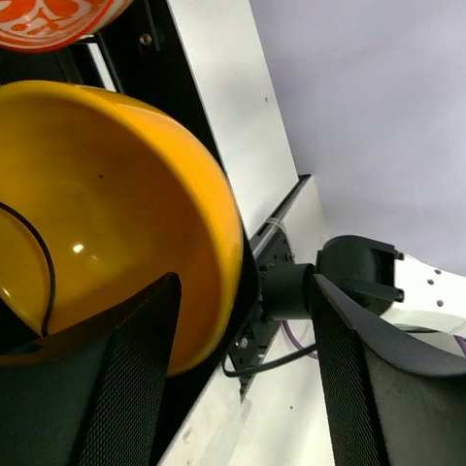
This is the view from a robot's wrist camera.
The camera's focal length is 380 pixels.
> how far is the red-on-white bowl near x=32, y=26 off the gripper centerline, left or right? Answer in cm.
Left by 8.6 centimeters.
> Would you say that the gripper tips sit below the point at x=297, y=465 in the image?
No.
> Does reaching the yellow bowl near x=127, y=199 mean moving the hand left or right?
Left.
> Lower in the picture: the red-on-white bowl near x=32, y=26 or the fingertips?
The fingertips.
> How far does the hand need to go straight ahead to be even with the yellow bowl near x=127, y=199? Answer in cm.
Approximately 3.8 centimeters.
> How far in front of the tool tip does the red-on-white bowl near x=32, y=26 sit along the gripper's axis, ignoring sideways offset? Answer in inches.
Approximately 3.1 inches.
